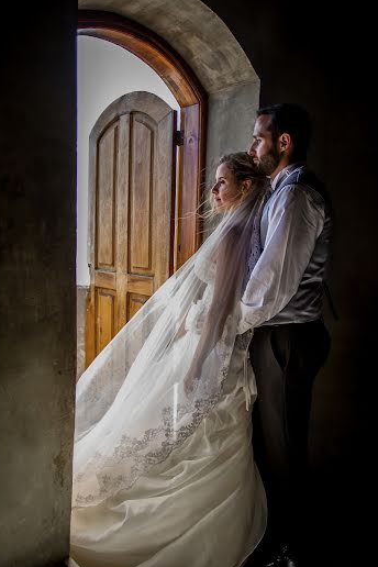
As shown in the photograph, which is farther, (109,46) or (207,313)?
(109,46)

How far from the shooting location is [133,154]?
3.33m

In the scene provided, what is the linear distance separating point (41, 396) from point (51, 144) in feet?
2.60

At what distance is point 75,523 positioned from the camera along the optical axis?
73.1 inches

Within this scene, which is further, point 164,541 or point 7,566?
point 164,541

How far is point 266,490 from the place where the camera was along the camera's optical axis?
7.11 feet

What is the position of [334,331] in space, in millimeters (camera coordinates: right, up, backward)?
(846, -278, -2818)

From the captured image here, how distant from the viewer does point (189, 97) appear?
9.47 feet

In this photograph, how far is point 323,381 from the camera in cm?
282

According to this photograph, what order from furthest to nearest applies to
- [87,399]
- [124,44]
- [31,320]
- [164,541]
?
[124,44] → [87,399] → [164,541] → [31,320]

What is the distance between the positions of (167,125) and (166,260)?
826 mm

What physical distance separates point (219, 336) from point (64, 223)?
31.2 inches

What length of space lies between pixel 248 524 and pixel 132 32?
245 centimetres

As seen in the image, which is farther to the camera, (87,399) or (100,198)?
(100,198)

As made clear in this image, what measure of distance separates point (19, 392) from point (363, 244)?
2003 mm

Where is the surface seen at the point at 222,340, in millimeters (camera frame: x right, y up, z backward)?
(137, -231, -1981)

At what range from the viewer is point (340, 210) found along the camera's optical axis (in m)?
2.75

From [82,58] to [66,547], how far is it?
3996 millimetres

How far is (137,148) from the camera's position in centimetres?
329

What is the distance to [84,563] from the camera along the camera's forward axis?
69.7 inches

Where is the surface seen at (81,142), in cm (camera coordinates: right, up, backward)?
(-97, 127, -443)

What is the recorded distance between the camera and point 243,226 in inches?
83.6

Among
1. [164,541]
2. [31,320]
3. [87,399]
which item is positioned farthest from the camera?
[87,399]
